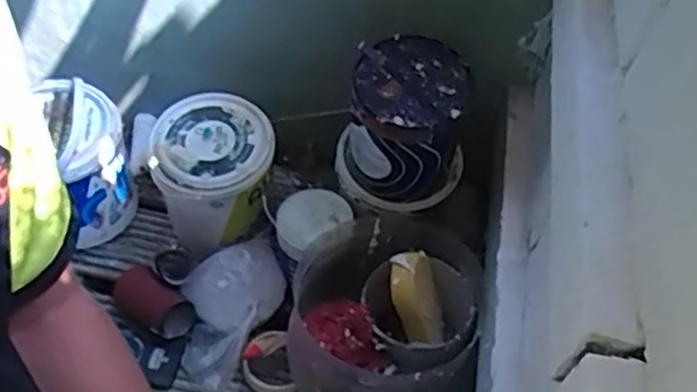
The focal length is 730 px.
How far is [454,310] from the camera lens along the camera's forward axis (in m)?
0.968

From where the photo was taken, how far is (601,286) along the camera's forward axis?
1.771 feet

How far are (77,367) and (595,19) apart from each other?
0.579 meters

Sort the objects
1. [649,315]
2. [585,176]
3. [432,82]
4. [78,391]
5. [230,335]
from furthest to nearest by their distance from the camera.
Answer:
[230,335]
[432,82]
[585,176]
[649,315]
[78,391]

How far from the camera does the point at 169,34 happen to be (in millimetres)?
1085

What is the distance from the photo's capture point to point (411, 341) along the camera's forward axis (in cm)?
87.8

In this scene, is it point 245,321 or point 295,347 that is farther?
point 245,321

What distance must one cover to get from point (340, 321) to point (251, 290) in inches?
6.09

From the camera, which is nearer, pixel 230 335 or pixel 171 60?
pixel 230 335

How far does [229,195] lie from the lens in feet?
3.285

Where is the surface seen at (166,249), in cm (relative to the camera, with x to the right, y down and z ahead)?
(-28.3, 8.3, 113.2)

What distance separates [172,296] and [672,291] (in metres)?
0.736

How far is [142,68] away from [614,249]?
2.742 ft

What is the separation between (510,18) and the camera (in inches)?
38.61

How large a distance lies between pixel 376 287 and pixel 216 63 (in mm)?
414

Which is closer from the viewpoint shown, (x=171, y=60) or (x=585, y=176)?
(x=585, y=176)

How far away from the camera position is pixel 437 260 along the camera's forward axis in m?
0.953

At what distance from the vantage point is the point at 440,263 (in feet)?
3.126

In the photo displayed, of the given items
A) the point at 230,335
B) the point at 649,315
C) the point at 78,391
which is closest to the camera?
the point at 78,391

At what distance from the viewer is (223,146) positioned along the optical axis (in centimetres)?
102.1

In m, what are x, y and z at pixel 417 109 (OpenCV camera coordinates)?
(0.082, -0.102, 0.854)

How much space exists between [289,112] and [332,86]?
9.4 centimetres

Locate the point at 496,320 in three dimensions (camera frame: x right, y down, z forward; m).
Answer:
(0.168, 0.142, 0.824)
